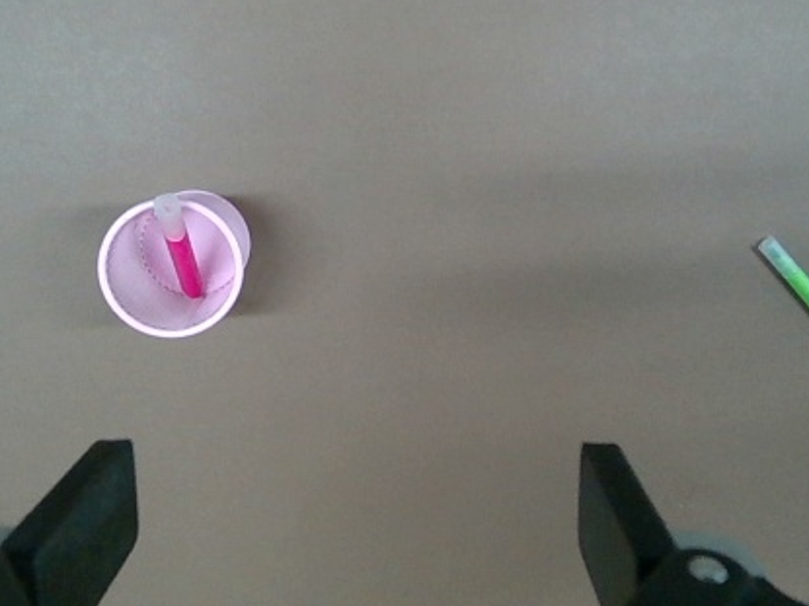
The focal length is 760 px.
the pink marker depth along approach from the jaw tips:
30.0 centimetres.
alignment offset from the tool axis to the pink marker:
Left 13.5 centimetres, up 3.2 centimetres.
L/R of the pink cup w.r.t. gripper:
Left.
depth of the pink cup:
53.1 centimetres.
